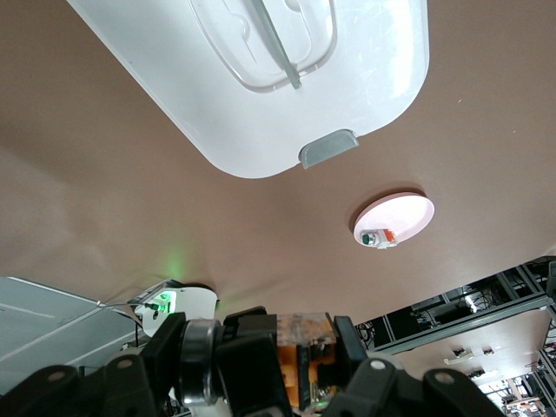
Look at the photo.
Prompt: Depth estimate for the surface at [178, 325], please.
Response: Estimated at 14.5 cm.

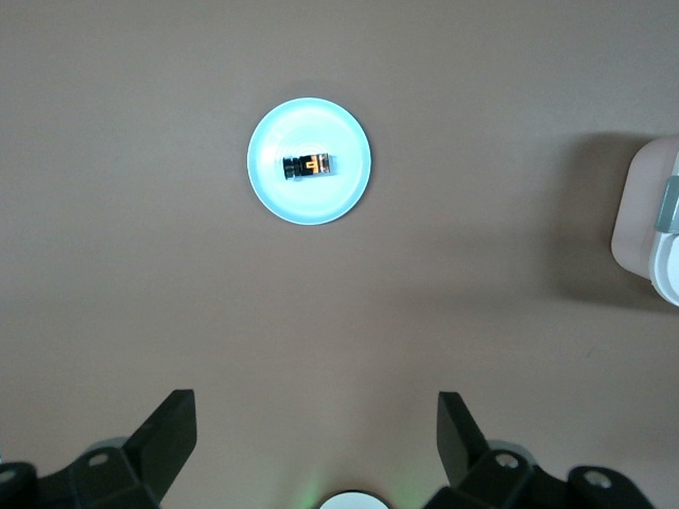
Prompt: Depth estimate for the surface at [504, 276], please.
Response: Estimated at 64.4 cm.

